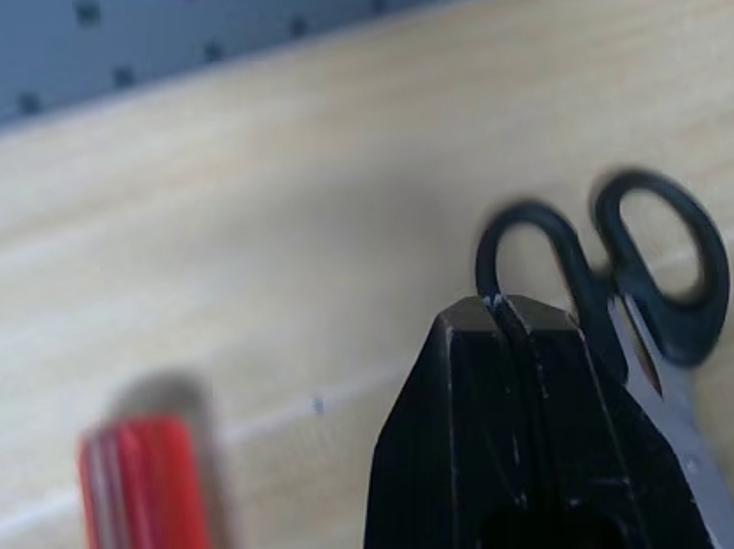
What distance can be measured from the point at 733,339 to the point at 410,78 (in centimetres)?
11.3

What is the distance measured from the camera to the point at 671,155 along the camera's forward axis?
18.9 centimetres

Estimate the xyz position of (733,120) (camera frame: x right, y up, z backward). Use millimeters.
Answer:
(107, 45, -193)

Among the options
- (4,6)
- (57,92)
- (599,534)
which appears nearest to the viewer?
(599,534)

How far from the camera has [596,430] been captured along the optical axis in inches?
2.74

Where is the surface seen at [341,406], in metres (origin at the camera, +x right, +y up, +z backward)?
(-0.006, -0.032, -0.169)

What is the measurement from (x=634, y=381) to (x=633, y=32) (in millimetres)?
109

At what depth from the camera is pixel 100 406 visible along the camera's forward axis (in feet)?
0.56

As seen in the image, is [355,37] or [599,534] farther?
[355,37]

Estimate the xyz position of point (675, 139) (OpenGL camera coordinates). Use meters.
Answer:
(0.088, 0.039, -0.191)

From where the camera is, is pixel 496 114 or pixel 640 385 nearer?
pixel 640 385

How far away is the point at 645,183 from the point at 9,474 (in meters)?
0.17

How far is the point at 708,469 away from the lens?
156mm

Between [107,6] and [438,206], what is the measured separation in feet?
0.31

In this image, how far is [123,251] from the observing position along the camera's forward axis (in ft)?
0.61

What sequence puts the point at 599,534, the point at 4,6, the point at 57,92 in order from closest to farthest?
the point at 599,534 → the point at 4,6 → the point at 57,92

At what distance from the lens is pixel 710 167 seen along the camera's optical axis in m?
0.19

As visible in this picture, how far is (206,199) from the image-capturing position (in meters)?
0.19

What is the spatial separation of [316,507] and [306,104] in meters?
0.11

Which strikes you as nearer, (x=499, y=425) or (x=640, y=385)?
(x=499, y=425)

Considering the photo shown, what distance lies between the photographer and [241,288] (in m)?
0.18

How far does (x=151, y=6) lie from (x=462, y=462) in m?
0.15

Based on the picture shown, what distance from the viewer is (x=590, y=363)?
78 millimetres
